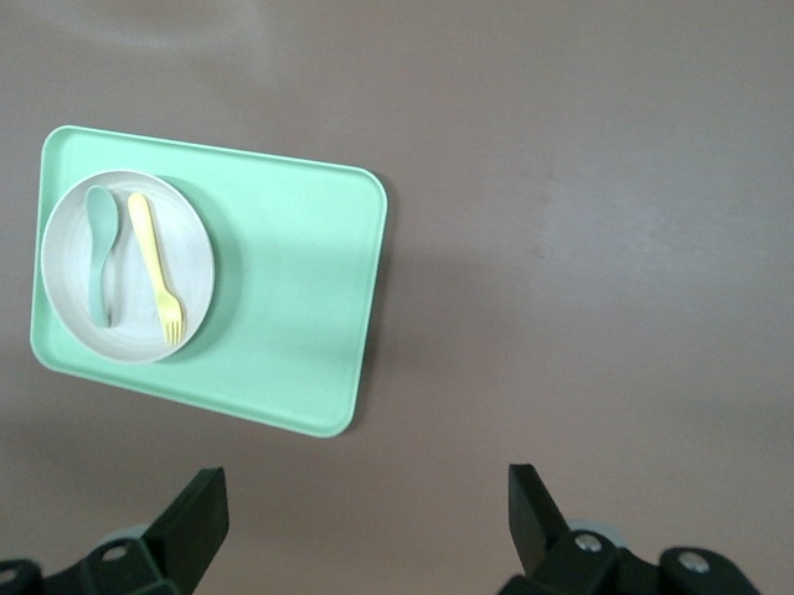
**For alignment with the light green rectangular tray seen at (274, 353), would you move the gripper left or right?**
left

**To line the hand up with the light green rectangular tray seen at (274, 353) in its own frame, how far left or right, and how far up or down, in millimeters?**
left by 113 millimeters; down by 33 millimeters

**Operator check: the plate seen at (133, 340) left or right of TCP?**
left

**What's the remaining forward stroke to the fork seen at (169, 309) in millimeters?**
334 millimeters

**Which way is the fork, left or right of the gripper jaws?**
left

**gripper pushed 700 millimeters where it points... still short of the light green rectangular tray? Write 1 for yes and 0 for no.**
0

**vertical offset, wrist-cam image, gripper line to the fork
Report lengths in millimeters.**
up by 11 millimeters

